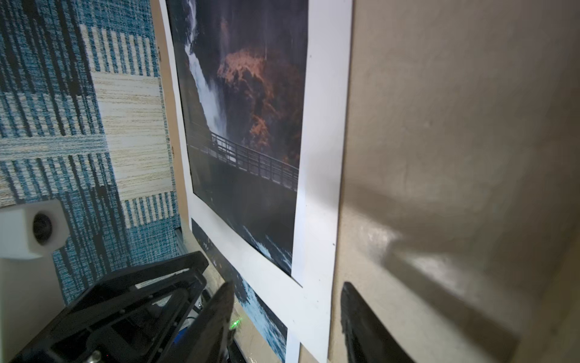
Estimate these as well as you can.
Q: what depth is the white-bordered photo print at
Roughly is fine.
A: 146 mm.
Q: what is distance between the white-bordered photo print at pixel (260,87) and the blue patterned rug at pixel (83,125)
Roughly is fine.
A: 455 mm.
